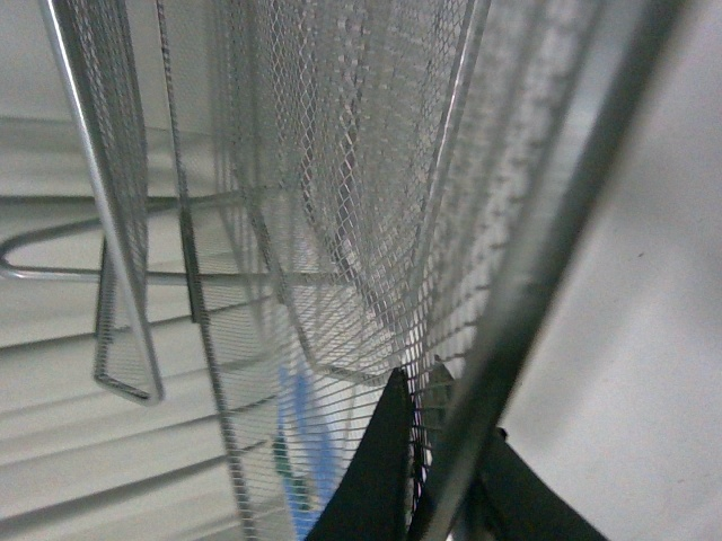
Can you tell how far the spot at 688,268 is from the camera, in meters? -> About 0.133 m.
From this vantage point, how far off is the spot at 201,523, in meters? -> About 0.880 m.
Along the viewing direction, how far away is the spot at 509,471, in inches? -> About 2.6 in.
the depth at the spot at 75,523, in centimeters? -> About 71.1 cm.
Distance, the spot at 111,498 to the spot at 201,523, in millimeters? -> About 224 mm.
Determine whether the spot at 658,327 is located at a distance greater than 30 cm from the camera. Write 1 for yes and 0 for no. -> 0
